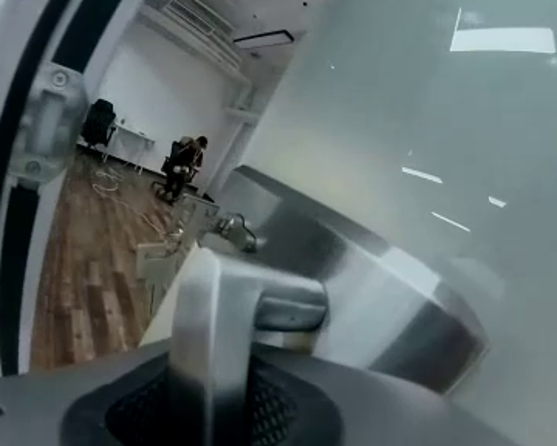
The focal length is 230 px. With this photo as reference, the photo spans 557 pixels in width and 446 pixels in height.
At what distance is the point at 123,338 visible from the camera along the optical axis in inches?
38.76

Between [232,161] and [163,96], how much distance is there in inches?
82.44

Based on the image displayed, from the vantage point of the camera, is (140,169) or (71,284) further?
(140,169)

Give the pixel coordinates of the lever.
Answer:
[211, 327]

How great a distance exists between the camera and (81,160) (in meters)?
2.912

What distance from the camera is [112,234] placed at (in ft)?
5.801

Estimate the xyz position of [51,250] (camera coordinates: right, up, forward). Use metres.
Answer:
(-1.528, -0.195, 1.099)

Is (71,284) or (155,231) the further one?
(155,231)

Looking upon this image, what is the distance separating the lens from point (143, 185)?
3633 millimetres

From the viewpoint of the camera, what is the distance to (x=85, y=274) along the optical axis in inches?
45.79

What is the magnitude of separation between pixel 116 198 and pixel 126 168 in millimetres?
2022

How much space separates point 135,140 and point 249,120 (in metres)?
2.435

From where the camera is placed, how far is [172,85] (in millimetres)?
4019

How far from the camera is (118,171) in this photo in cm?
355.0

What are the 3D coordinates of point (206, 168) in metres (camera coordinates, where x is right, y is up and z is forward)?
(-1.678, 1.340, 5.317)

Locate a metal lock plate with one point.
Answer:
[376,279]

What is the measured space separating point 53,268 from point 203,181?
15.197ft

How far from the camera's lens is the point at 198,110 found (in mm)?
4601

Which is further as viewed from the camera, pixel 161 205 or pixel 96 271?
pixel 161 205
